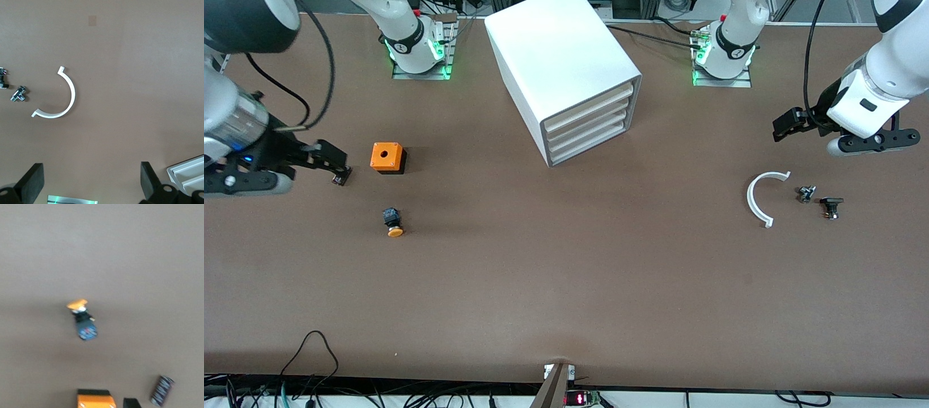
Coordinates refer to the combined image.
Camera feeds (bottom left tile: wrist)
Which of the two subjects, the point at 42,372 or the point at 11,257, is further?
the point at 42,372

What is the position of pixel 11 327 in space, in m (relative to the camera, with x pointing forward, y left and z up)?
(0.558, 0.191, -0.045)

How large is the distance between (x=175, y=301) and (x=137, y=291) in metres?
0.09

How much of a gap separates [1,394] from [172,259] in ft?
1.53

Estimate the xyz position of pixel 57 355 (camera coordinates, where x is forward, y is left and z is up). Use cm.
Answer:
(58.2, 9.7, -10.7)

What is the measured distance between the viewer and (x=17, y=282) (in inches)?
21.56

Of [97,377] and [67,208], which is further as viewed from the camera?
[97,377]

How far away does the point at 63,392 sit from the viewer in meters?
0.59

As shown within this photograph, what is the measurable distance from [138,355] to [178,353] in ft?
0.29

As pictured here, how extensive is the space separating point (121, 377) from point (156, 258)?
267mm

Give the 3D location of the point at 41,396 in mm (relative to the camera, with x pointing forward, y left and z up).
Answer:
(589, 132, -199)

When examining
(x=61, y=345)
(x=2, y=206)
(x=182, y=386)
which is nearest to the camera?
(x=2, y=206)

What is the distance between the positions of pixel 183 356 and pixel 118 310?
17.8 cm

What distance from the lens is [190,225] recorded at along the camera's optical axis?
0.59 m

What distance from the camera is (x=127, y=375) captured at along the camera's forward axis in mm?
613

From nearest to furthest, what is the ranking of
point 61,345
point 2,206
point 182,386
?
point 2,206 → point 61,345 → point 182,386

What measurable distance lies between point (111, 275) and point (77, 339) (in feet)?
0.51

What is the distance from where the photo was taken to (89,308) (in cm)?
57.9

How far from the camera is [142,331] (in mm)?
604

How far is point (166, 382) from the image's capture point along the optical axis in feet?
1.99

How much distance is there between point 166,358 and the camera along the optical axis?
2.037ft

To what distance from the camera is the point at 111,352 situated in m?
0.60
